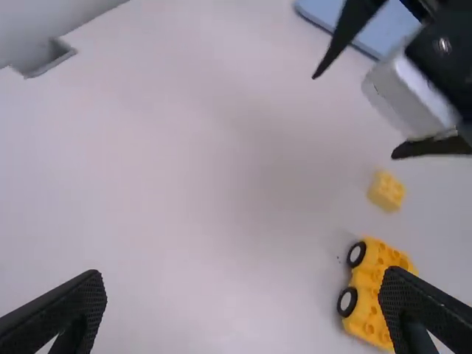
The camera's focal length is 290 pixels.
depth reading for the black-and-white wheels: 26 cm.
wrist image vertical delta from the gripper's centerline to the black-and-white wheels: Down: 14 cm.
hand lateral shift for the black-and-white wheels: Right: 9 cm.
